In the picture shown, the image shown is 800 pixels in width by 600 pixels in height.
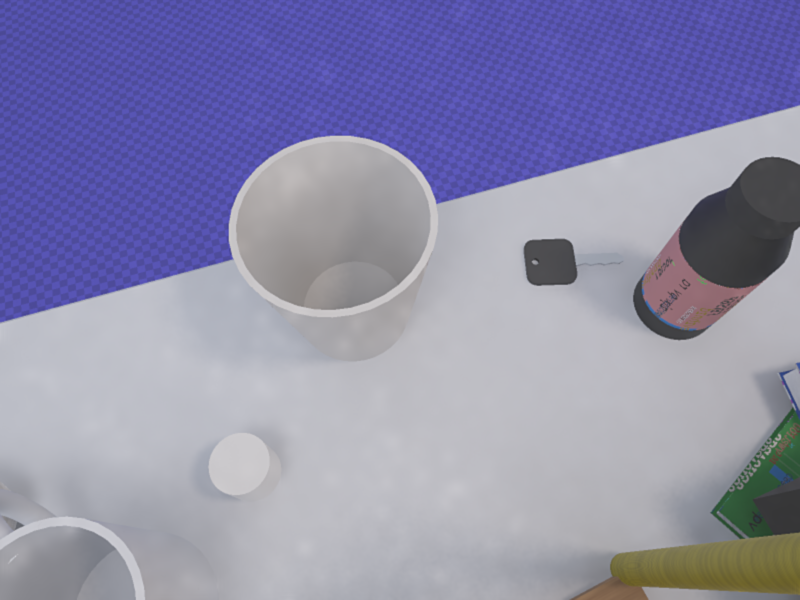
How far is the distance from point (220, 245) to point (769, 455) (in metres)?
0.939

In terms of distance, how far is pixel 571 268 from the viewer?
348 mm

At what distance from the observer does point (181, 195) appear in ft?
3.695

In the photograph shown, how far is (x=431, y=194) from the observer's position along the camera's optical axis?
263mm

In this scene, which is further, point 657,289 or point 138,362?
point 138,362

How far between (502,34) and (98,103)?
81.2cm

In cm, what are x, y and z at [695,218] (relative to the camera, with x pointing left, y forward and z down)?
(-12.8, 27.0, -3.5)

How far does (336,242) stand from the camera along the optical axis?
0.335 m

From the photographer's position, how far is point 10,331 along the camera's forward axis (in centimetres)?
34.5

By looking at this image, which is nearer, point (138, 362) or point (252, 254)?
point (252, 254)

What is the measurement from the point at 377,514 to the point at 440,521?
30 mm

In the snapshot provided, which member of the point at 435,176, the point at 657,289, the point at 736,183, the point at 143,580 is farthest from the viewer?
the point at 435,176

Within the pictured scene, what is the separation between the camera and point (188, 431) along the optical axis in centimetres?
32.0

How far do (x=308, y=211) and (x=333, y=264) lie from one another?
4.9 centimetres

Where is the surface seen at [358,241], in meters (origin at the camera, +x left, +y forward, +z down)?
(0.022, 0.336, -0.032)

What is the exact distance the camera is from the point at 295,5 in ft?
4.302

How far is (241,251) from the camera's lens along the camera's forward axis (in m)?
0.258
